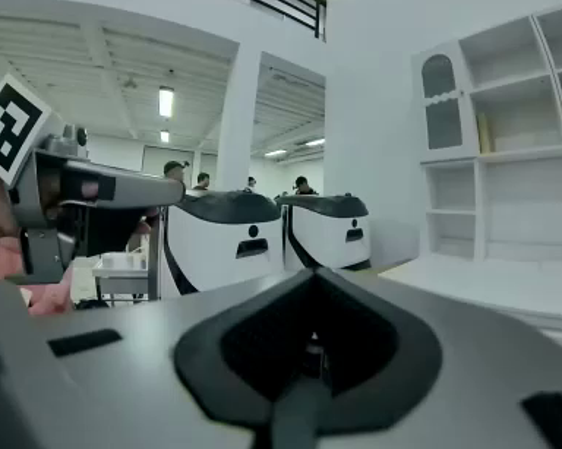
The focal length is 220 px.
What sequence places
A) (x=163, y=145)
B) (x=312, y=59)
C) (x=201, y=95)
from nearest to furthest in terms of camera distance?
(x=312, y=59) < (x=201, y=95) < (x=163, y=145)

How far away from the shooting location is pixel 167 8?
45.73 inches

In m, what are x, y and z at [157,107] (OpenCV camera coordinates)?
(-2.367, -2.006, 3.494)

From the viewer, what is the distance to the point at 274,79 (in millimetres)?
2403

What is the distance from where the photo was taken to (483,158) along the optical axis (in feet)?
2.330

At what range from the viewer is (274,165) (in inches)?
209.58

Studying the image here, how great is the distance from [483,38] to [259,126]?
4.176 meters

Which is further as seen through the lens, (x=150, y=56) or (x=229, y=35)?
(x=150, y=56)

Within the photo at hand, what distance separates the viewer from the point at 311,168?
478.3 cm

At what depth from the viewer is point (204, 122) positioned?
162.04 inches

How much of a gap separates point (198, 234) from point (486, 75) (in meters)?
1.650

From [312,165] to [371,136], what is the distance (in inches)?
128.39

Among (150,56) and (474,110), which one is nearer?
(474,110)

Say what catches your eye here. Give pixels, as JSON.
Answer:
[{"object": "desk", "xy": [543, 293]}]

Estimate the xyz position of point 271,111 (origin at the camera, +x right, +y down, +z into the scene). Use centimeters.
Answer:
(-20.5, -191.5, 347.9)

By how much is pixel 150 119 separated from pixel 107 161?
1.797m

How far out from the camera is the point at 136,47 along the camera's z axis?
5.880 ft

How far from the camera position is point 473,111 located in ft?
2.276
